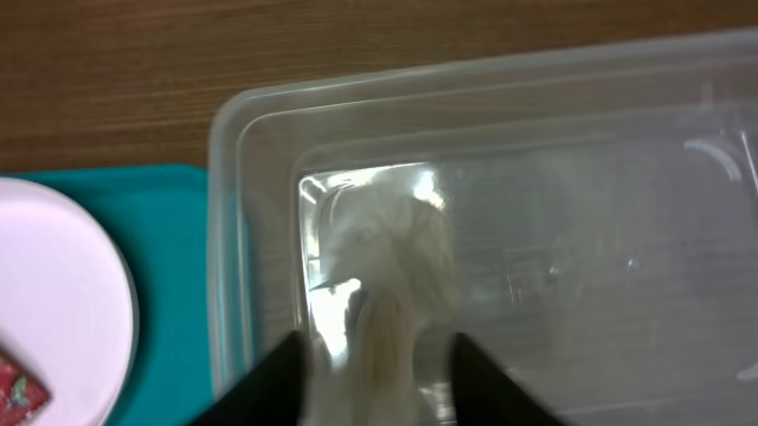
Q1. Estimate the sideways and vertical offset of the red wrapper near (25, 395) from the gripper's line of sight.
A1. Slide 206 millimeters left and 120 millimeters down.

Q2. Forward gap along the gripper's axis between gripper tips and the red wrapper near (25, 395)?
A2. That'd be 85 millimeters.

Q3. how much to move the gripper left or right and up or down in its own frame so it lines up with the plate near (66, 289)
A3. It's 191 millimeters left and 70 millimeters down.

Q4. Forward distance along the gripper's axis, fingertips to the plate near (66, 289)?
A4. It's 120 millimeters.

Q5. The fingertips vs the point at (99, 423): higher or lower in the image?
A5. In the image, the fingertips appear higher than the point at (99, 423).

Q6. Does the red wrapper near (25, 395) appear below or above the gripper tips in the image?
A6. The red wrapper near (25, 395) appears below the gripper tips in the image.

